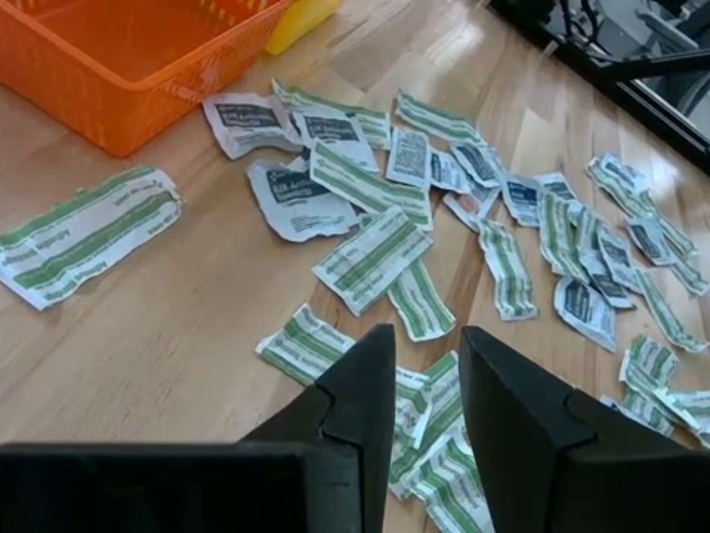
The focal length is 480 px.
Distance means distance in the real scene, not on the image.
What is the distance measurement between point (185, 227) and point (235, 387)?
3.30 inches

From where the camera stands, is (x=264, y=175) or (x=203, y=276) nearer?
(x=203, y=276)

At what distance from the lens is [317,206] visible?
281 mm

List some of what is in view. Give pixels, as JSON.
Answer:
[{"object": "empty orange basket", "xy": [114, 59]}]

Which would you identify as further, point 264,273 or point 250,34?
point 250,34

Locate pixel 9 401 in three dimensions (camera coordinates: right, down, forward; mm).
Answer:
(-117, 46, 168)

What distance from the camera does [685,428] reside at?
307 millimetres

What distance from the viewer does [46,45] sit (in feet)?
0.628

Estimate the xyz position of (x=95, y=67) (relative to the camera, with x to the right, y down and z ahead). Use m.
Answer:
(-0.100, -0.077, 0.190)

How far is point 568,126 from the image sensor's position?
0.534 metres

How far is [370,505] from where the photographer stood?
68mm

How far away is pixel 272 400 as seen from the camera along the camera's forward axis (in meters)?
0.207

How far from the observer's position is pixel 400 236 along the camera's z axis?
0.296 m

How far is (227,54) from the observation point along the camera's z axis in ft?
0.838

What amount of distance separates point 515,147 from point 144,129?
32.7 centimetres

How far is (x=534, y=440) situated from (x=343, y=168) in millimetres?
261

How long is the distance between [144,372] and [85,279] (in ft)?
0.155

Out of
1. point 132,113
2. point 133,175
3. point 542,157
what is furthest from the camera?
point 542,157
